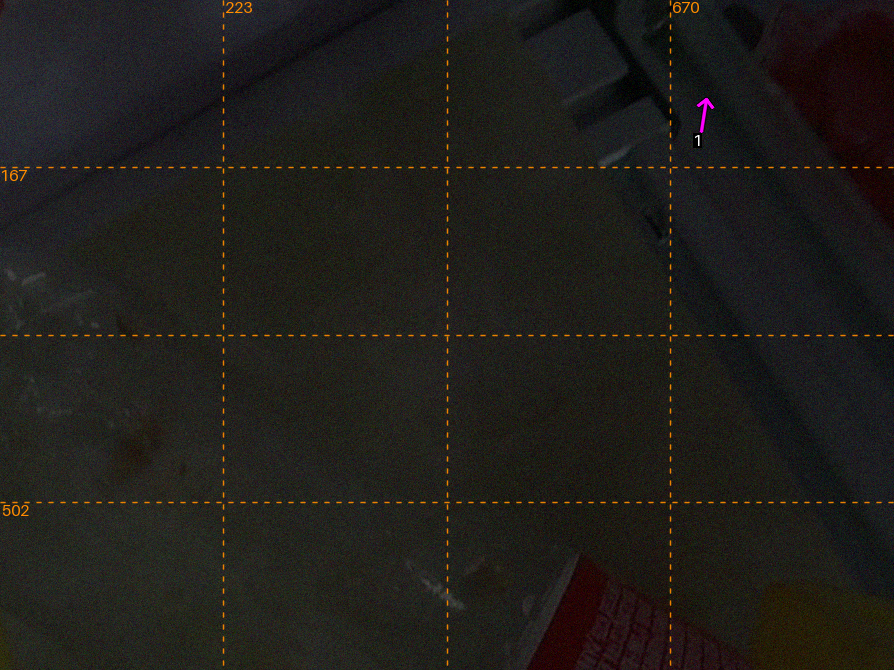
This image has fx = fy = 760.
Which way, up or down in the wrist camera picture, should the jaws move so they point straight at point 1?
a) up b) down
a
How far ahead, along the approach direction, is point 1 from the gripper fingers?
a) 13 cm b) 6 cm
a
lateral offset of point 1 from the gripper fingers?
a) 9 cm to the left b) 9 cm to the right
b
